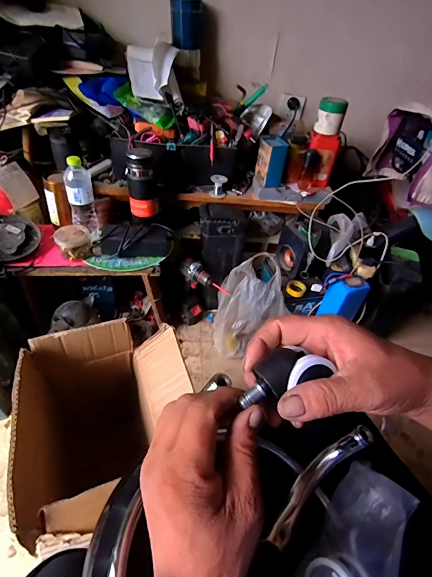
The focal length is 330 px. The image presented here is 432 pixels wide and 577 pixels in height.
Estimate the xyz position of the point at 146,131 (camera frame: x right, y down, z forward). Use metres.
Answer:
(-0.194, -0.442, 0.917)

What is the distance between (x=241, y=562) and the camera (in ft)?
0.665

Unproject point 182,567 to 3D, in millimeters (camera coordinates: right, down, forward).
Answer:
(-20, 169, 198)

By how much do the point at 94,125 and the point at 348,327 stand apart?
92.3 centimetres

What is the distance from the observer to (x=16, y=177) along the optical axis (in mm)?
906

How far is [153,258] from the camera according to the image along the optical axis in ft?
2.965

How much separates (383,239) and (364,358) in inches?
34.69

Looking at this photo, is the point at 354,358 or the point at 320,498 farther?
the point at 320,498

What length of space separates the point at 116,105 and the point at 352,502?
1.015 m

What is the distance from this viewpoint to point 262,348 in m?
0.269

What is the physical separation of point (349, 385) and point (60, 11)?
1.229 m

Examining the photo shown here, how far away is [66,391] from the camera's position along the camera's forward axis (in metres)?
0.689

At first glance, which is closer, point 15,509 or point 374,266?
point 15,509

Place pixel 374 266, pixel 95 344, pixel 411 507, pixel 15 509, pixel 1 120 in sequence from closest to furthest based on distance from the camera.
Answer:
pixel 411 507 → pixel 15 509 → pixel 95 344 → pixel 1 120 → pixel 374 266

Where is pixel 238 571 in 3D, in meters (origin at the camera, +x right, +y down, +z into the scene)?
(0.014, 0.175, 0.202)

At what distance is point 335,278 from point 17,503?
0.848m

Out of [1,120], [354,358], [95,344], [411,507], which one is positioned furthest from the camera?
[1,120]

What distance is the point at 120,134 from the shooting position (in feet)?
3.034

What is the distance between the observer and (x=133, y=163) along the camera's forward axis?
0.837 metres

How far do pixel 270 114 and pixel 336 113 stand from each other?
0.252 metres

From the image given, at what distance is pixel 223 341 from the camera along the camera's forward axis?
1007 millimetres

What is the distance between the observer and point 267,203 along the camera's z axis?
1.030m

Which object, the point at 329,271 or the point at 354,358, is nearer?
the point at 354,358
